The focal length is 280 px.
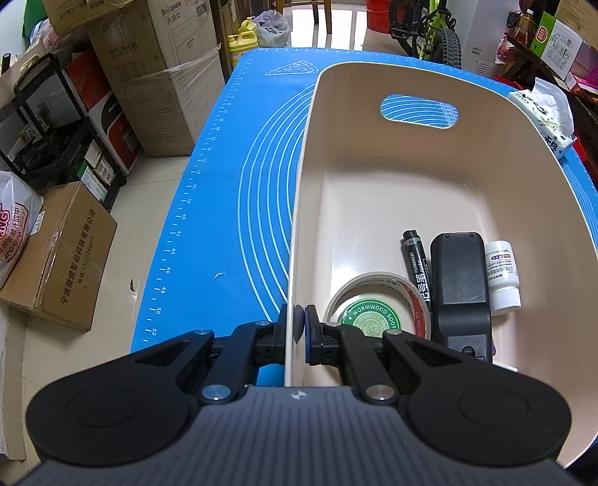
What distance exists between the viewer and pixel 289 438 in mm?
45

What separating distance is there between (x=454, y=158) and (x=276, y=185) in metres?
0.193

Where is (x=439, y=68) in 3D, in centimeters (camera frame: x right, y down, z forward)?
(27.0, -34.2, 41.5)

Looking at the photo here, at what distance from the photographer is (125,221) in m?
0.811

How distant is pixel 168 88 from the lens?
67.7cm

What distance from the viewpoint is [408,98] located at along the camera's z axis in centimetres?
35.8

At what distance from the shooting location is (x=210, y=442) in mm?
42

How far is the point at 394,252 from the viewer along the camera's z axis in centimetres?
23.9

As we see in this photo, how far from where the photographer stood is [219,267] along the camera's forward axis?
23.6cm

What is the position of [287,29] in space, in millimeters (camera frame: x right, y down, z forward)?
(-78, -1251, 1268)

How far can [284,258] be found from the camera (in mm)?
240

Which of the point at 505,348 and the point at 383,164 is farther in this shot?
the point at 383,164

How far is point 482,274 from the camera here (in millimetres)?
186

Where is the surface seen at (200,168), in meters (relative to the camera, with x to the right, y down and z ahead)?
(-0.114, -0.086, 0.294)

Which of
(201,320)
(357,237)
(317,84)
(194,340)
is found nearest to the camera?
(194,340)

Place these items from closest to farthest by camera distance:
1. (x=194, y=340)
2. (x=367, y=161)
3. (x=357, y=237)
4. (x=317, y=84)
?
1. (x=194, y=340)
2. (x=317, y=84)
3. (x=357, y=237)
4. (x=367, y=161)

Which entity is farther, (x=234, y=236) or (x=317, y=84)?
(x=234, y=236)

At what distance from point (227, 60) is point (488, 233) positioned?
1.215 meters

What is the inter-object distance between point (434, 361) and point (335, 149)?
0.746 ft

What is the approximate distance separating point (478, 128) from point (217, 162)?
284 mm

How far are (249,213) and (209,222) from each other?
0.133ft

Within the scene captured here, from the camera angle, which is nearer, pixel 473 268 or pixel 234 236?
pixel 473 268

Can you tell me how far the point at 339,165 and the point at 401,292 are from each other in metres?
0.141
